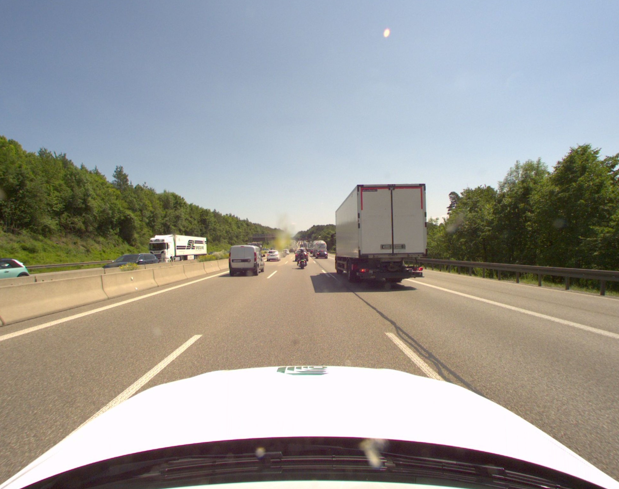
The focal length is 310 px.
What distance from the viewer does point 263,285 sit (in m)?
13.5

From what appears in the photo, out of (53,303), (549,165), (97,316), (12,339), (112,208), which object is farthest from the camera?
(112,208)

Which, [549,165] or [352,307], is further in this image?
[549,165]

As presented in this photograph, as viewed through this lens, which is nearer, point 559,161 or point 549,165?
point 559,161

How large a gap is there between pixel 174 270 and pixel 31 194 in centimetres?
3965

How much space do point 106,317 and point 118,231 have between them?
62.1 meters

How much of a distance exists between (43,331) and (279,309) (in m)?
4.92

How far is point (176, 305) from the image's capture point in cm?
867

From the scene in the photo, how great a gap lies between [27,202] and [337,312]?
49.3 meters

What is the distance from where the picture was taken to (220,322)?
21.3ft

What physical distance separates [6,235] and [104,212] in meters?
16.1

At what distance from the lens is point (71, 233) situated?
48.7m

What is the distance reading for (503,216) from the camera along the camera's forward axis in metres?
24.8

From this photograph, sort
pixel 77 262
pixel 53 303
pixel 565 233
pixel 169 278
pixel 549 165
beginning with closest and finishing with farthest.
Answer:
pixel 53 303 < pixel 169 278 < pixel 565 233 < pixel 549 165 < pixel 77 262

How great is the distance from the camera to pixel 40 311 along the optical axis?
724 centimetres

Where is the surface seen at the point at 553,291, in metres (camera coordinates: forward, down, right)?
(10.95, 1.58, 8.35)

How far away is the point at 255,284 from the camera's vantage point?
14.0 metres

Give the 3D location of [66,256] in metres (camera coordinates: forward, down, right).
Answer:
(40.33, 1.62, -32.86)

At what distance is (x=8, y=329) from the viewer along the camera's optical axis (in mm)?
6042

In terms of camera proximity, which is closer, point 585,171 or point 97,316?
point 97,316

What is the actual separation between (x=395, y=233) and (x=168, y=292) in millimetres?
8722

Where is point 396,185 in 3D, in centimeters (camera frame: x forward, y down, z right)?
(1147, -213, 316)

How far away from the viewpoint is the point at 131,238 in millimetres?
60723
